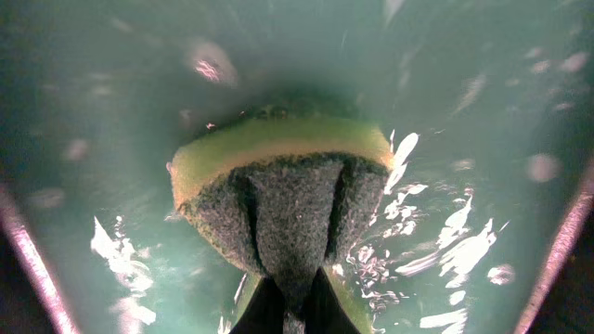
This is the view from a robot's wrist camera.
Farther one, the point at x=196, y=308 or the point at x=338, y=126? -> Comparing how far the point at x=196, y=308 and the point at x=338, y=126 are from the camera, the farther is the point at x=196, y=308.
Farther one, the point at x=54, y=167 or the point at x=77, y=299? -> Comparing how far the point at x=54, y=167 and the point at x=77, y=299 are from the camera, the farther is the point at x=77, y=299.
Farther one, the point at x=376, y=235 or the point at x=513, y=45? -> Comparing how far the point at x=376, y=235 and the point at x=513, y=45 are from the camera, the farther is the point at x=376, y=235.
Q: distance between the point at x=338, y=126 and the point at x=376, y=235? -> The real-world distance between the point at x=338, y=126 and the point at x=376, y=235 is approximately 4.3 centimetres.
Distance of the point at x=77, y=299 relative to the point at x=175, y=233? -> The point at x=77, y=299 lies at a distance from the point at x=175, y=233 of about 4.6 centimetres.
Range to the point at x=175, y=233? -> Along the camera's viewing axis, the point at x=175, y=233 is 9.5 centimetres out.
